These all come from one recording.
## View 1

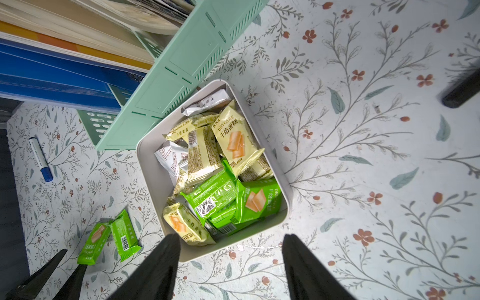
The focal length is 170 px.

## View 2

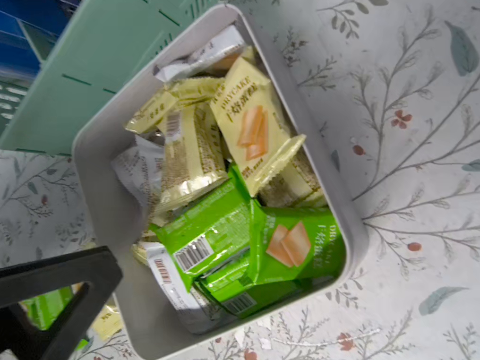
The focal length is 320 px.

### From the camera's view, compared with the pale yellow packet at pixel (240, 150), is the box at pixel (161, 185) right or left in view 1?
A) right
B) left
B

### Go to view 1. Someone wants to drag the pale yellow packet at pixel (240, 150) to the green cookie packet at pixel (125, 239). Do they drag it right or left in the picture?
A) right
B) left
B

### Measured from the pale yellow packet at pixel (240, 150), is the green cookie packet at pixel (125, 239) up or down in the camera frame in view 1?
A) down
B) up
A

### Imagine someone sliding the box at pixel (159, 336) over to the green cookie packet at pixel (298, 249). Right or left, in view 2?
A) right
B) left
A

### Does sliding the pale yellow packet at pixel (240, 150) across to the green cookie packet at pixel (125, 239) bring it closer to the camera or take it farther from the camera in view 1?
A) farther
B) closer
A

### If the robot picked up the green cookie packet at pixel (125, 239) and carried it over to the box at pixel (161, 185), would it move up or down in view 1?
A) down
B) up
B

